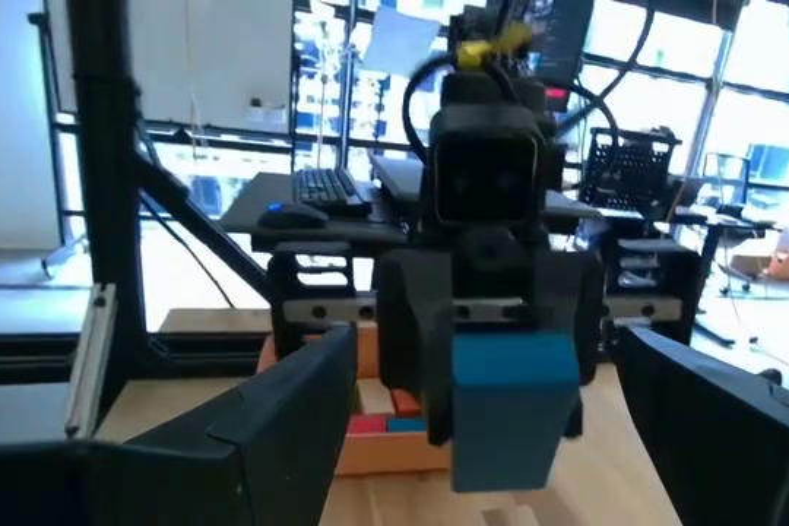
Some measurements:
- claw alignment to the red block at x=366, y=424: left by 0.09 m / down by 0.23 m
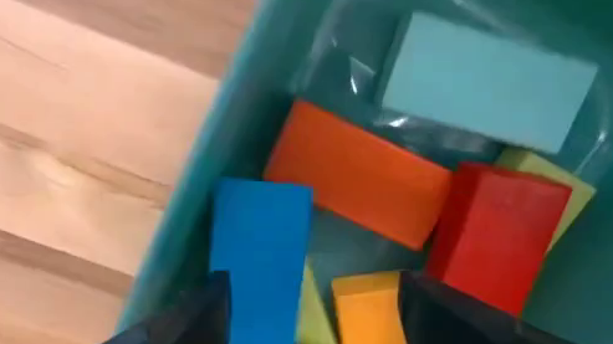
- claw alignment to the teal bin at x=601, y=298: right by 0.10 m / down by 0.02 m
